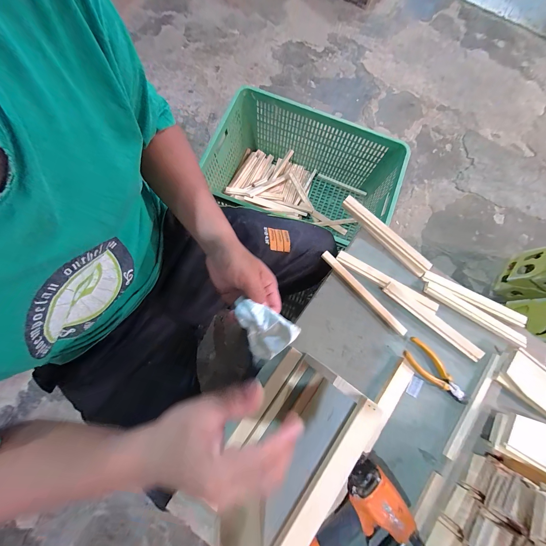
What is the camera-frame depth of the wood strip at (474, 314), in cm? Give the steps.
Edge pixels: (425, 284), (526, 344)
True size across the line of sight ≈ 24.1 cm
Size in pixels = √((526 - 425)² + (344 - 284)²) = 117 px
Focal length ≈ 240 px
Depth = focal length · true size / size in pixels = 240 · 24.1 / 117 = 49.4 cm
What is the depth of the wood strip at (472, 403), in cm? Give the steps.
Edge pixels: (500, 356), (447, 458)
True size across the line of sight ≈ 21.9 cm
Size in pixels = √((500 - 447)² + (458 - 356)²) = 115 px
Depth = focal length · true size / size in pixels = 240 · 21.9 / 115 = 45.7 cm
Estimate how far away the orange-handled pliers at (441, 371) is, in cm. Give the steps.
Edge pixels: (410, 339), (465, 395)
True size across the line of sight ≈ 15.3 cm
Size in pixels = √((465 - 410)² + (395 - 339)²) = 78 px
Depth = focal length · true size / size in pixels = 240 · 15.3 / 78 = 47.1 cm
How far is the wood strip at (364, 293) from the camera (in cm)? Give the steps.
Edge pixels: (323, 253), (405, 335)
True size across the line of sight ≈ 23.9 cm
Size in pixels = √((405 - 323)² + (335 - 253)²) = 116 px
Depth = focal length · true size / size in pixels = 240 · 23.9 / 116 = 49.4 cm
